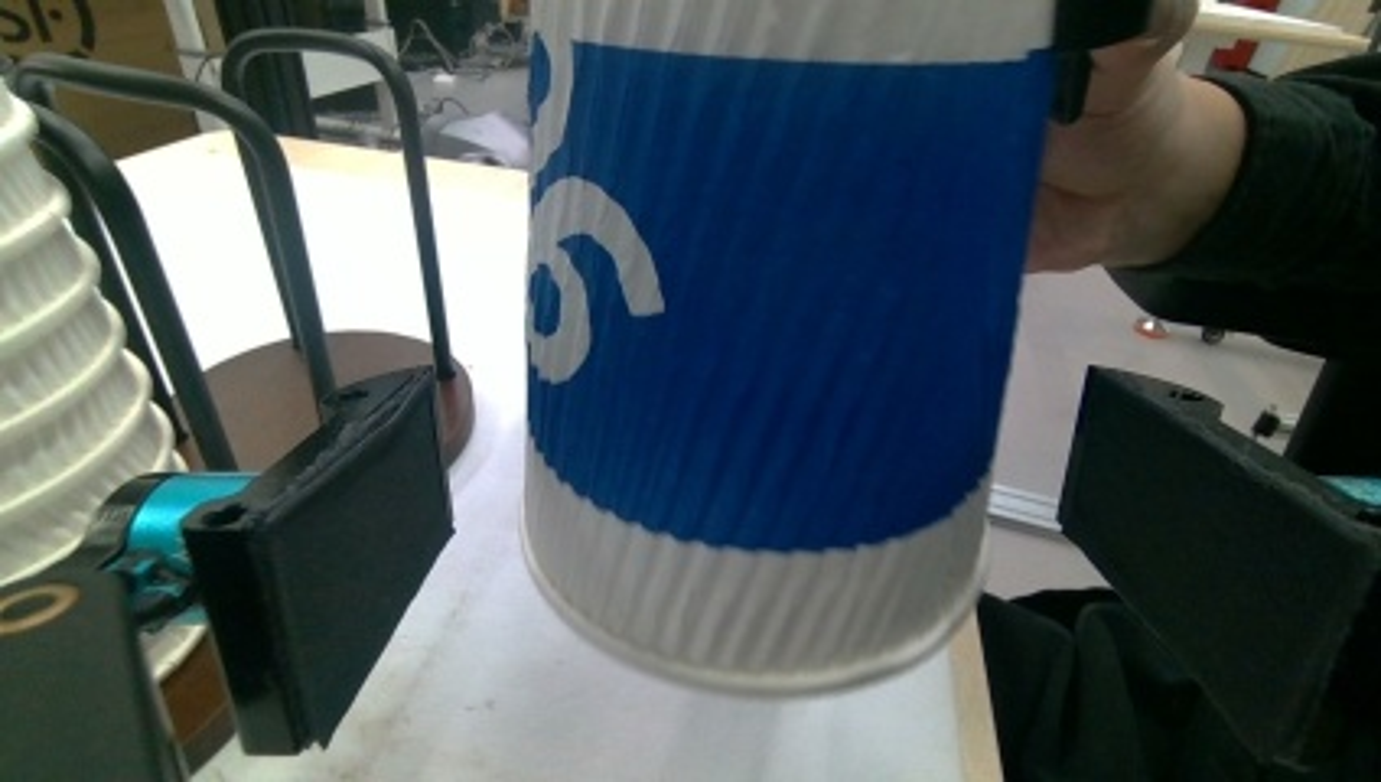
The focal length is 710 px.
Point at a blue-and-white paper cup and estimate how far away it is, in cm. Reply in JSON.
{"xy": [767, 327], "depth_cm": 7.3}
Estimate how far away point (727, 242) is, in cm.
7.1
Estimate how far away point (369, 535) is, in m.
0.077
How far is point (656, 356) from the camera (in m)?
0.077
